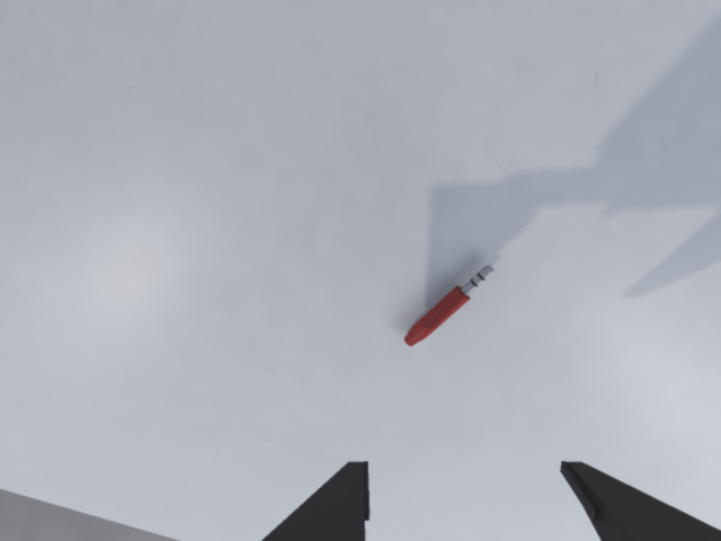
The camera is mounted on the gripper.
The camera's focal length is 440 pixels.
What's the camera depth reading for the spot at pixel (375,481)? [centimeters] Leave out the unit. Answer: 24.0
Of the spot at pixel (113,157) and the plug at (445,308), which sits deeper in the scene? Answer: plug at (445,308)
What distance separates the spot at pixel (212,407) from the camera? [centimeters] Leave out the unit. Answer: 19.6
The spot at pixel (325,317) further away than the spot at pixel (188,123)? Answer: yes
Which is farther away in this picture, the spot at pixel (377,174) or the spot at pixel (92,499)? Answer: spot at pixel (92,499)
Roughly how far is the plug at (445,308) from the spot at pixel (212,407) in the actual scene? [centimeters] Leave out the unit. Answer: 11.5
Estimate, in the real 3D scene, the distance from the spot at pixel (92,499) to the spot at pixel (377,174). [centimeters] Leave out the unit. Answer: 23.6
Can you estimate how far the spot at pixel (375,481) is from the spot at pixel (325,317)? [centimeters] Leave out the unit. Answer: 12.3
